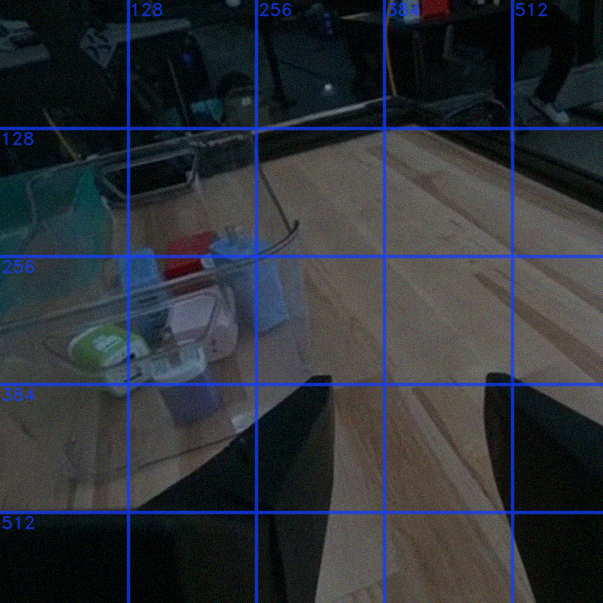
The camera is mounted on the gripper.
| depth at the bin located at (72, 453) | 11.0 inches |
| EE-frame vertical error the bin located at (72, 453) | down: 4.5 inches |
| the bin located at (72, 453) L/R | left |
